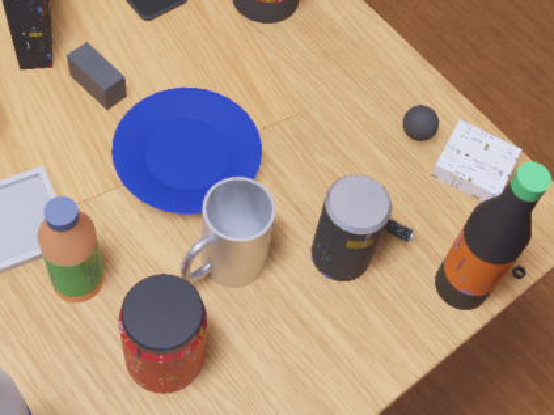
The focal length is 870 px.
The z-distance from the camera to the can near <350, 227> is 0.84 metres.
The distance from the camera to pixel <25, 182> is 0.96 metres.
Of the two, the ball near <421, 123> and pixel <139, 331>, the farther is the ball near <421, 123>.
As the crow flies, pixel <487, 92> to the ball near <421, 123> is 1.21 metres.
